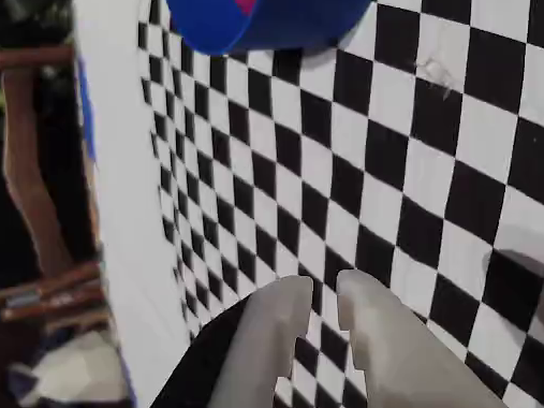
Which sits further from the lens, the surface at [216, 28] or the surface at [37, 23]?
the surface at [37, 23]
Between the surface at [499, 23] and the surface at [202, 3], how much farther out is the latter?
roughly 9.2 cm
Let me check the distance from the surface at [37, 23] to the surface at [216, 28].
roughly 82.6 cm
